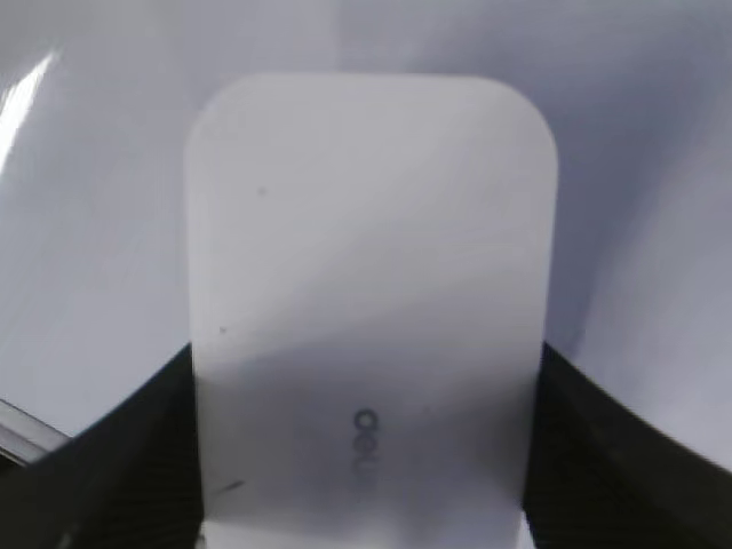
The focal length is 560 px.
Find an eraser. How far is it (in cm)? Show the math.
Pixel: (366, 287)
Opposite edges: (190, 311), (544, 311)
Size in the image = 544 - 190 = 354 px
Actual size ≈ 6.0 cm
Depth = focal length * actual size / size in the image = 560 * 6.0 / 354 = 9.5 cm
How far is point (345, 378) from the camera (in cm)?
9.6
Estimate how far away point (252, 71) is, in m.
0.158
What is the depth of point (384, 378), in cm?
9.6
